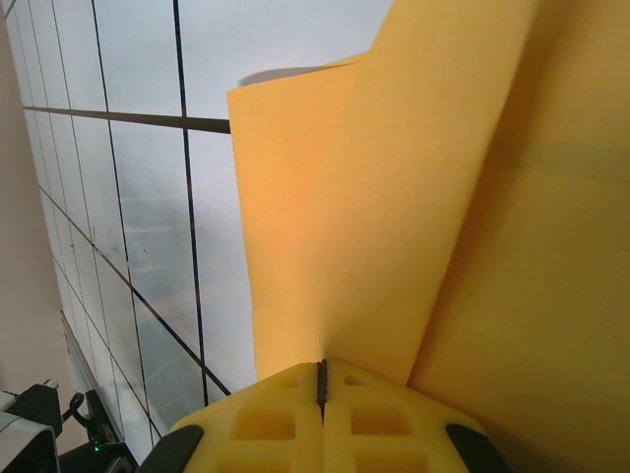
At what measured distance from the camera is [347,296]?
0.280ft

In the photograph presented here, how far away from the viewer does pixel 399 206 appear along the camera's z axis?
71 millimetres

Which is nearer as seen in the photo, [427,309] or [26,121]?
[427,309]

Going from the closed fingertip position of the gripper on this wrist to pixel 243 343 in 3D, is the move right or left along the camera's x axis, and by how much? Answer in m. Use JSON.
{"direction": "left", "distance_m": 0.026}

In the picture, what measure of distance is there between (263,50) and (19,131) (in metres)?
0.58

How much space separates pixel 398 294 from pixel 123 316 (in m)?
0.25

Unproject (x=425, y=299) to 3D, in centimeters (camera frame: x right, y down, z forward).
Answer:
(2.0, 1.1, 7.1)

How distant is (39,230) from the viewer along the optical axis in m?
0.57

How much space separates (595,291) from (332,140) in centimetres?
5.2

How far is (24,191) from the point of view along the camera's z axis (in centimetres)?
54.2

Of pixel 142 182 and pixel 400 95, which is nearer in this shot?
pixel 400 95

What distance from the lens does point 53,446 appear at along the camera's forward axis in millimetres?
131

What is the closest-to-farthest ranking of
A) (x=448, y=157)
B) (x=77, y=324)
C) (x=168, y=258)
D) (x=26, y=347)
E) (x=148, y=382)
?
(x=448, y=157)
(x=168, y=258)
(x=148, y=382)
(x=77, y=324)
(x=26, y=347)

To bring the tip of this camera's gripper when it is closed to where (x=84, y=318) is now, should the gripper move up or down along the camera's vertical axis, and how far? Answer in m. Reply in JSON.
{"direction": "down", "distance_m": 0.053}

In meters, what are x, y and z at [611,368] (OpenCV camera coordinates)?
(0.039, 0.017, 0.050)

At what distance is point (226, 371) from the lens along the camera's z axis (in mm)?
148

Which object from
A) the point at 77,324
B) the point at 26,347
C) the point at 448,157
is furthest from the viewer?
the point at 26,347

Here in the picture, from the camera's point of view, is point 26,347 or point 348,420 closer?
point 348,420

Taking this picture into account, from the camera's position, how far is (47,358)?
2.086ft

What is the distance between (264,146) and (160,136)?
7.5 centimetres

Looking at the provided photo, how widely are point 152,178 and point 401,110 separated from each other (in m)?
0.14

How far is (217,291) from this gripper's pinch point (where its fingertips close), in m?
0.06

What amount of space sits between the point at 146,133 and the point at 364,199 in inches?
5.04

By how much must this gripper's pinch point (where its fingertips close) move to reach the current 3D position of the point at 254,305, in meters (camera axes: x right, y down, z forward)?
(-0.020, -0.015, 0.024)

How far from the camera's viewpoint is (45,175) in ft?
1.51

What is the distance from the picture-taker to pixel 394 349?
79 mm

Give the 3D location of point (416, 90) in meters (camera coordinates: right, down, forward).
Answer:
(0.017, -0.025, 0.064)
